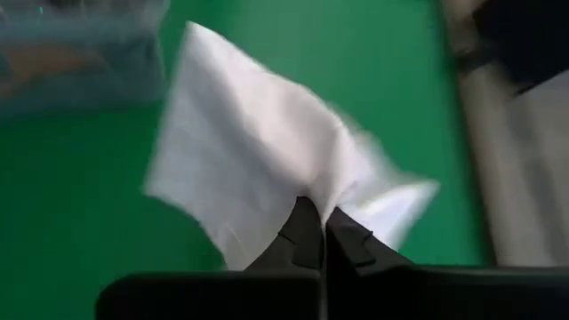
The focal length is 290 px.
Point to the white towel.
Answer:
(298, 138)

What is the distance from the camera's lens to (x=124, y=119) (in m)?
0.326

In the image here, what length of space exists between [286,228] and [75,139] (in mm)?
319

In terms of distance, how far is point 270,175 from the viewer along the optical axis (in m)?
0.125

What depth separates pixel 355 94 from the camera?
1.392 feet

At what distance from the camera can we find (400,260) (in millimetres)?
62

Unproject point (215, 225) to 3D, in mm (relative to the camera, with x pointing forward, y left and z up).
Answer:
(141, 34, -31)

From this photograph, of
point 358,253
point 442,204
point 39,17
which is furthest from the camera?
point 442,204

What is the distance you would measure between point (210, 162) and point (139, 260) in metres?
0.196

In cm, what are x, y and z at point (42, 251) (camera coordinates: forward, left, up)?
(26.2, 22.2, -8.2)

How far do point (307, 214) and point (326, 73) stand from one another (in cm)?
37.1

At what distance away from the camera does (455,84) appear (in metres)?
0.487

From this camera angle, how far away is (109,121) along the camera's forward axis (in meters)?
0.321

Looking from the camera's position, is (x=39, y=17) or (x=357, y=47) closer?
(x=39, y=17)

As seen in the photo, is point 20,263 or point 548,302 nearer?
point 548,302

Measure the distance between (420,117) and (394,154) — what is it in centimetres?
8.7

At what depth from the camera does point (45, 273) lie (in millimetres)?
255

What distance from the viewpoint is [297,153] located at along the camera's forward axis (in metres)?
0.124
